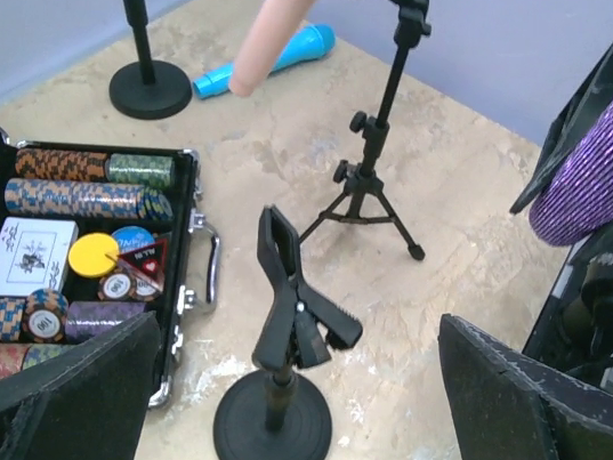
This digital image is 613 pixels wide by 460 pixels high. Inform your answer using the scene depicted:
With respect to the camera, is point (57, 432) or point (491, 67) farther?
point (491, 67)

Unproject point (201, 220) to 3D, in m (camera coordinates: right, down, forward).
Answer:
(-0.115, -0.010, 0.543)

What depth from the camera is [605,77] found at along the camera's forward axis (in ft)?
0.792

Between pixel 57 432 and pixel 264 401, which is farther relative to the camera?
pixel 264 401

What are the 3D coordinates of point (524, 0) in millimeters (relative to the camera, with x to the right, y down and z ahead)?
(284, -299, 631)

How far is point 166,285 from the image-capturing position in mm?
491

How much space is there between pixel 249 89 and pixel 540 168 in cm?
27.8

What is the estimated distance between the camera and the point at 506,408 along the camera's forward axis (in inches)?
3.64

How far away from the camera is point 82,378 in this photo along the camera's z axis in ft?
0.328

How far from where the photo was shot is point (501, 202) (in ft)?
2.124

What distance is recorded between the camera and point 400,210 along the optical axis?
24.50 inches

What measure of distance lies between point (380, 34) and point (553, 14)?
263 mm

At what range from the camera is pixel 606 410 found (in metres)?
0.074

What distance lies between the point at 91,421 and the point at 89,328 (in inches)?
15.01

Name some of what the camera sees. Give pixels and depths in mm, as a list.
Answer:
- tripod stand (370, 159): 496 mm

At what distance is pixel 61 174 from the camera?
1.808ft

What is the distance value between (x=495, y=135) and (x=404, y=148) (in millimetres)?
152

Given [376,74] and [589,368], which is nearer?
[589,368]
